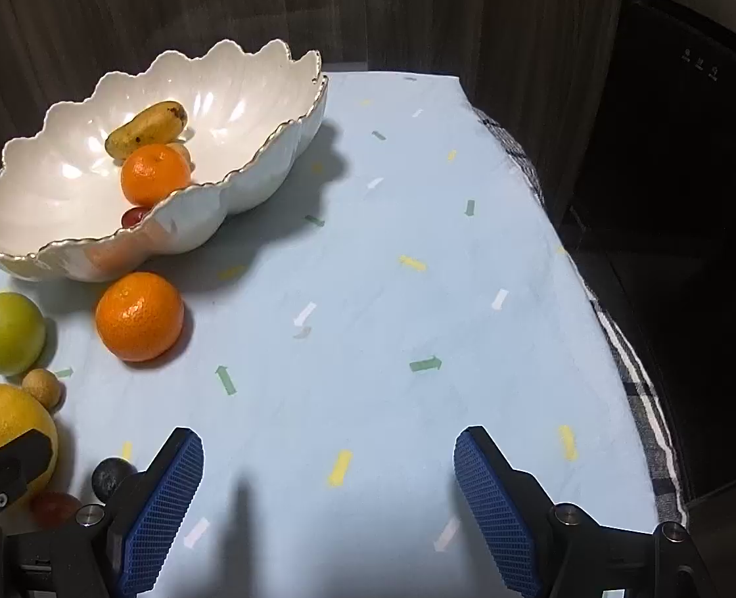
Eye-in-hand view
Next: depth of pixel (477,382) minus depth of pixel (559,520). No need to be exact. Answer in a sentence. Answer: Along the optical axis, pixel (477,382) is offset behind pixel (559,520) by 4 in.
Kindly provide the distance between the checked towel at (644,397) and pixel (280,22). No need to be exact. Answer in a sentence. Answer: The vector from the checked towel at (644,397) to pixel (280,22) has a length of 25 in.
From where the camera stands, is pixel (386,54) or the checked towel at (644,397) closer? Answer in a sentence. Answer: From the camera's viewpoint, the closer of pixel (386,54) and the checked towel at (644,397) is the checked towel at (644,397).
